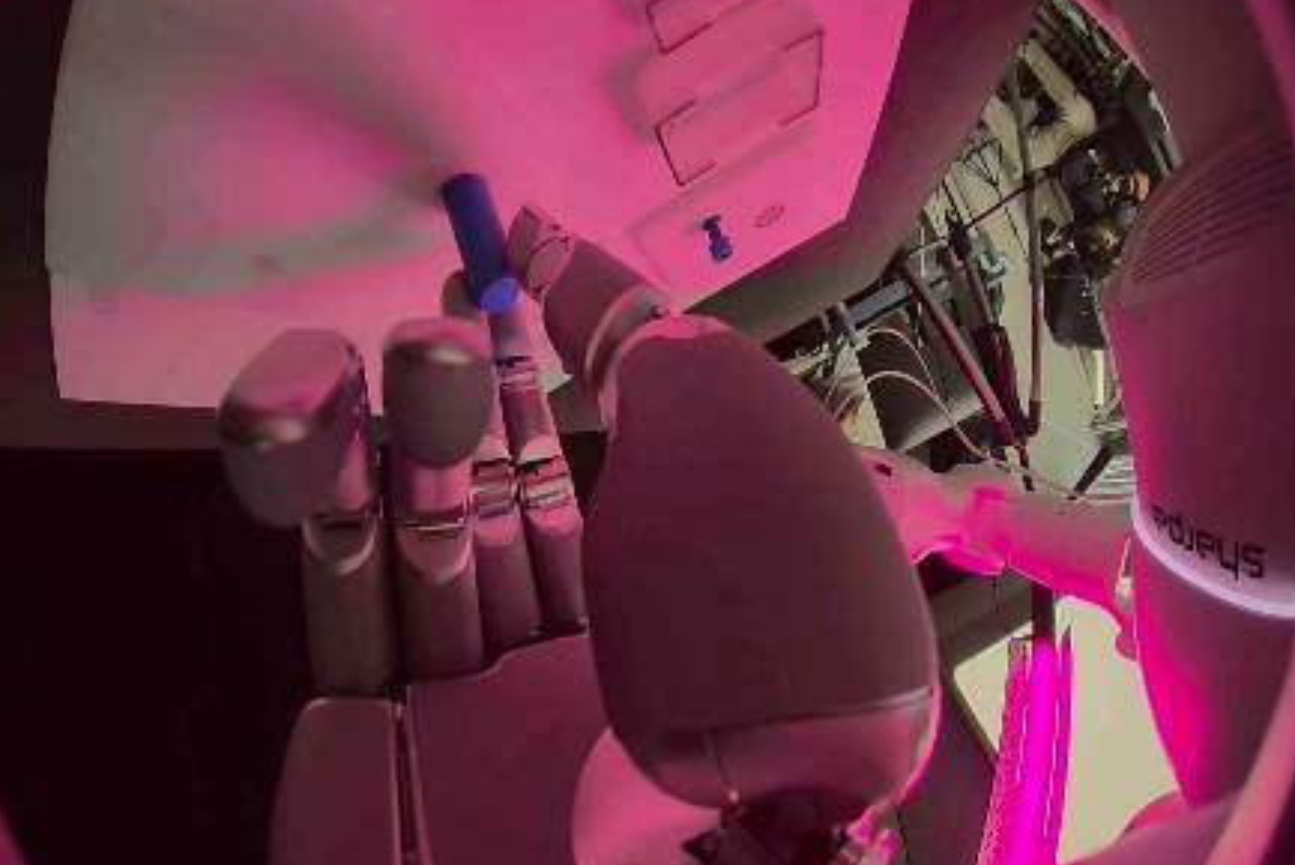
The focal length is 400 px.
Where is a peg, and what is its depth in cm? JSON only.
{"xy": [477, 237], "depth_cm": 12.1}
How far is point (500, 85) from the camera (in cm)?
10.9
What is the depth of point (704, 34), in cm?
10.3
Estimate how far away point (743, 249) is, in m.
0.283
